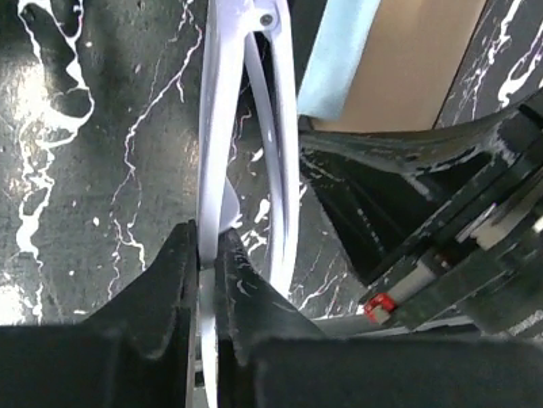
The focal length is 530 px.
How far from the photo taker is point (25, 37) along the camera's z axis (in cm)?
18.2

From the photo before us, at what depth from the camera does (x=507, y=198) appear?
0.577 ft

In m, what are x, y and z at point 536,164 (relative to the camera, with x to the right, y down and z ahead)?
(0.081, -0.012, 0.172)

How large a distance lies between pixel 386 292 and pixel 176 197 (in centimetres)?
10.7

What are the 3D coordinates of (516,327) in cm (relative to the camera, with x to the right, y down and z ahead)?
(8.2, 4.1, 19.0)

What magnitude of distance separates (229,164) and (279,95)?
160 mm

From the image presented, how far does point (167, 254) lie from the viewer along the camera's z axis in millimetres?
116

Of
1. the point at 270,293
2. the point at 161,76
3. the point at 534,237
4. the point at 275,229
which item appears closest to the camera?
the point at 270,293

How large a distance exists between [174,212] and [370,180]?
9.8 cm

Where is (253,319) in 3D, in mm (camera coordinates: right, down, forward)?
(-3, 18, 83)

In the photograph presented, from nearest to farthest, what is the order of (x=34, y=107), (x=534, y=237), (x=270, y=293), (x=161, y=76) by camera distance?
(x=270, y=293) < (x=534, y=237) < (x=34, y=107) < (x=161, y=76)

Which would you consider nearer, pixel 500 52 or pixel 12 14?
pixel 12 14

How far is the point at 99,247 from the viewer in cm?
24.9

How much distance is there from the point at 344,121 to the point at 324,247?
0.322 feet

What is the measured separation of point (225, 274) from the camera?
0.343ft

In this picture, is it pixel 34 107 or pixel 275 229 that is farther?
pixel 34 107

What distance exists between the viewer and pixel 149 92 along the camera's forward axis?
22.1 cm

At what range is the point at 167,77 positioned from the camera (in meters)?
0.222

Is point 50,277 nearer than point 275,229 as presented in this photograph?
No

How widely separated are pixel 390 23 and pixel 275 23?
17.1 cm

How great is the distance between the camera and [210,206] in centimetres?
10.8

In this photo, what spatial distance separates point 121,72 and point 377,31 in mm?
123

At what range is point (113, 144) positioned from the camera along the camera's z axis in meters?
0.225
